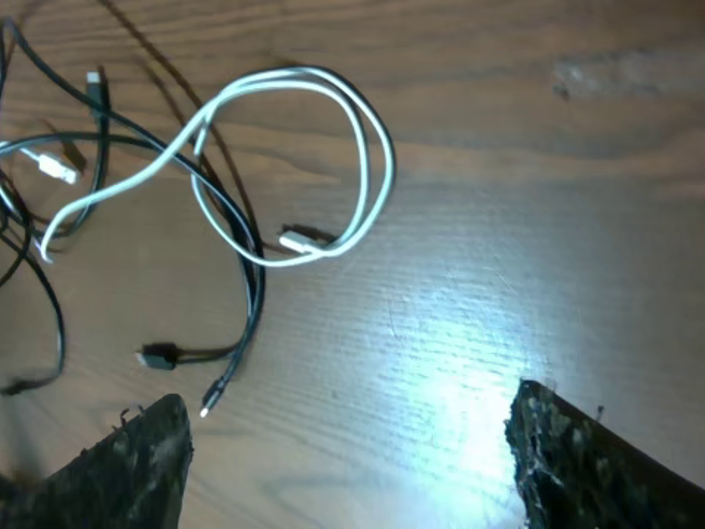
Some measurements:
How far do you reckon pixel (435, 347) is from pixel (207, 279)? (in centimetres)
15.5

Compute the depth of pixel (238, 294) in camera coordinates. (in centimetres)
30.3

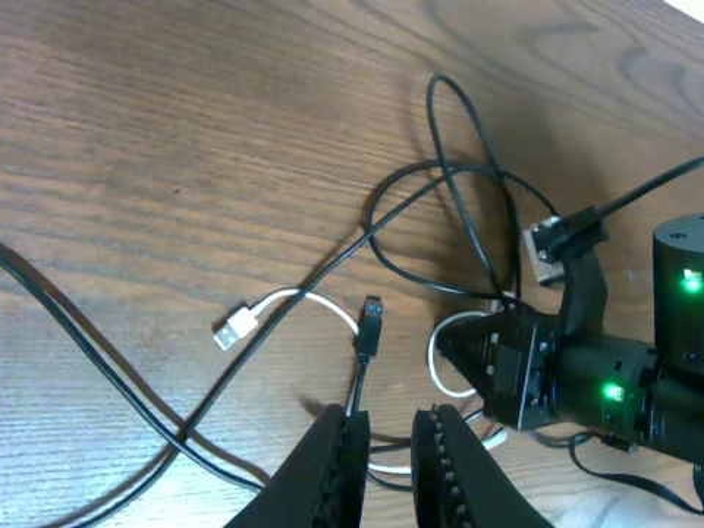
How far do you reckon pixel (506, 241) is from pixel (119, 159)? (in centimetres)
29.2

Compute the depth of the black plug near (370, 313) in camera coordinates. (in centimetres)
34.0

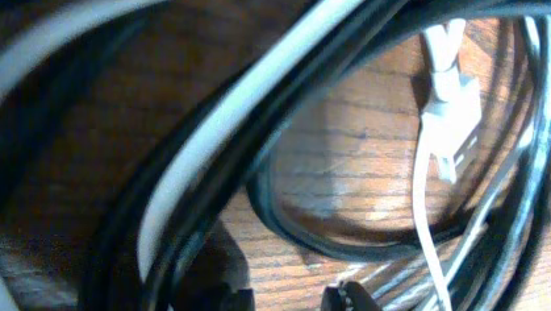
How far do you reckon pixel (261, 219) is from pixel (503, 27)? (in centimetres)
7.7

Compute the depth of pixel (239, 266) in camera coordinates. (in centimetres)
9.3

